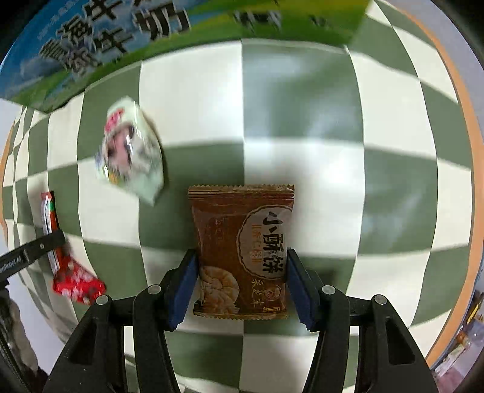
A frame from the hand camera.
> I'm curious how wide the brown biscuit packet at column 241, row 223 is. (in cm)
5.2cm
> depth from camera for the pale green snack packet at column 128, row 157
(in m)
0.110m
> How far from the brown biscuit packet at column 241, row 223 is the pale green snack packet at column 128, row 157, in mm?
89mm
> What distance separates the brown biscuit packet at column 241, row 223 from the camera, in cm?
10.3cm
